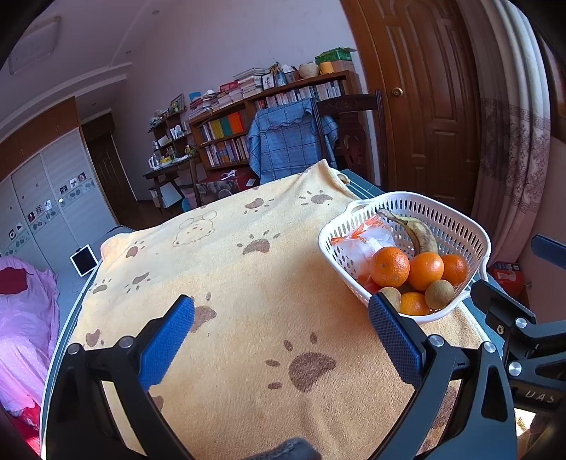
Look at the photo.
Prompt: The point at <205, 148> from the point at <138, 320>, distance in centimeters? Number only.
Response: 212.6

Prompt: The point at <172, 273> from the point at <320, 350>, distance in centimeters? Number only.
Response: 27.6

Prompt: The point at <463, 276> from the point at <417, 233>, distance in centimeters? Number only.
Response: 8.2

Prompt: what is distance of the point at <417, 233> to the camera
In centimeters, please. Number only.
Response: 22.8

